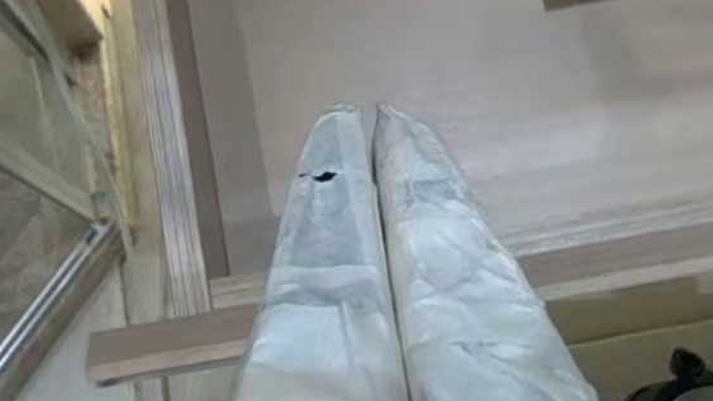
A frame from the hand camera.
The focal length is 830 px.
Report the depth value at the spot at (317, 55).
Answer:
53 centimeters
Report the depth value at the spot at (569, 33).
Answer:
55 centimeters
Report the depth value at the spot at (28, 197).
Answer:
73 centimeters
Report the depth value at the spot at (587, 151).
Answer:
53 centimeters
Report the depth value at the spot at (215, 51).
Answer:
53 centimeters
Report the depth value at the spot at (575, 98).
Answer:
54 centimeters
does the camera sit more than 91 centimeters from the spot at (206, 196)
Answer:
No
